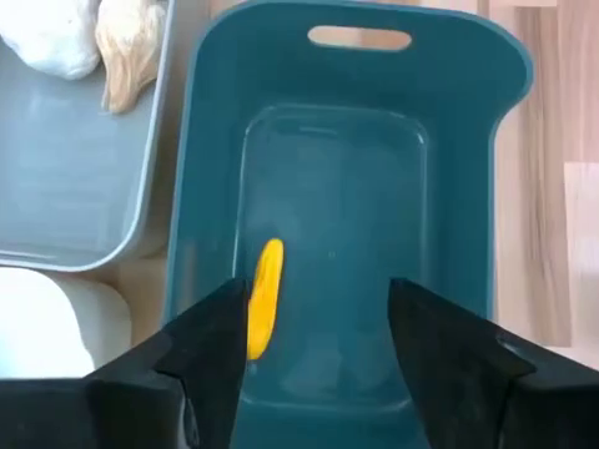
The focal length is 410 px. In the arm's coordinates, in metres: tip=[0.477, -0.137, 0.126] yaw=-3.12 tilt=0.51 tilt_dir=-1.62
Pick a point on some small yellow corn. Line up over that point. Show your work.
Small yellow corn: at (266, 297)
Where the gripper would land: (291, 297)
Gap right in the image ≈ -0.015 m
Gap up in the image ≈ 0.000 m
Image right, in the arm's axes = (cos(yaw), sin(yaw)) = (cos(-3.12), sin(-3.12)) = (-1.000, -0.022)
Image up, in the arm's axes = (-sin(yaw), cos(yaw)) = (0.022, -1.000)
Move = gap right × image right + gap up × image up = -0.015 × (-1.000, -0.022) + 0.000 × (0.022, -1.000) = (0.015, 0.000) m
Target = tip + move = (0.477, -0.137) + (0.015, 0.000) = (0.492, -0.137) m
Distance to move = √(0.015² + 0.000²) = 0.015 m
Lined up before moving (within 0.02 m)? 0.015 < 0.02, so yes
